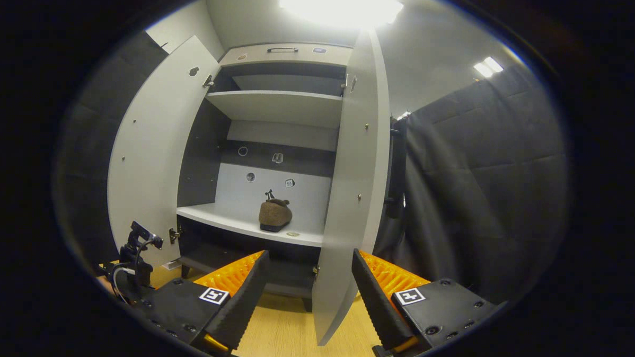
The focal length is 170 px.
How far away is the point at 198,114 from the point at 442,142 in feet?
4.23

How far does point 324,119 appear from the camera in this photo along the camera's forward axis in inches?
25.00

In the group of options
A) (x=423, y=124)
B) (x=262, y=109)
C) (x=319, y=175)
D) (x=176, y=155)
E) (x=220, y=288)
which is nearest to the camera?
(x=220, y=288)

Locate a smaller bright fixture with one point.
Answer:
(485, 67)

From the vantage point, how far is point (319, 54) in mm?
449

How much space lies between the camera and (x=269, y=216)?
0.44m

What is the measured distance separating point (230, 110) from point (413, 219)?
129.1 centimetres

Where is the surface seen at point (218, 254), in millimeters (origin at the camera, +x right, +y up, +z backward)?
(-371, -324, -501)

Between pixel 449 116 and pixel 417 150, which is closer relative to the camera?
pixel 449 116

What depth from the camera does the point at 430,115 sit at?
992mm

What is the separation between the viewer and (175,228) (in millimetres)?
377

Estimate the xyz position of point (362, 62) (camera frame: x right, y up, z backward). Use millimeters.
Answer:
(87, 246, -239)

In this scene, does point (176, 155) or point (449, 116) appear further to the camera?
point (449, 116)

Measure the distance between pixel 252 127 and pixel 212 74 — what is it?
34.9cm

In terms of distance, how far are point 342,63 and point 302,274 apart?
822mm

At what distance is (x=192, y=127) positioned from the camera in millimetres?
428

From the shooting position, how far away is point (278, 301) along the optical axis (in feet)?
1.38

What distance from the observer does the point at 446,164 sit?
820 mm
